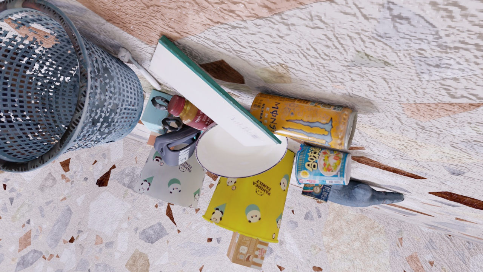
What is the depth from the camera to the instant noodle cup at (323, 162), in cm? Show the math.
Opposite edges: (295, 164), (351, 164)
Real span across the line of sight ~ 12.7 cm
Apparent span = 351 - 295 = 56 px
Focal length ~ 350 px
Distance = focal length * real span / apparent span = 350 * 12.7 / 56 = 79.4 cm
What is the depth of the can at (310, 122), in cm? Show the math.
Opposite edges: (250, 107), (355, 130)
Real span across the line of sight ~ 15.4 cm
Apparent span = sqrt((355 - 250)**2 + (130 - 107)**2) = 107 px
Distance = focal length * real span / apparent span = 350 * 15.4 / 107 = 50.4 cm
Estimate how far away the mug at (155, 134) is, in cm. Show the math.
Opposite edges: (148, 145), (174, 146)
Real span across the line of sight ~ 7.9 cm
Apparent span = sqrt((174 - 148)**2 + (146 - 145)**2) = 26 px
Distance = focal length * real span / apparent span = 350 * 7.9 / 26 = 106.3 cm
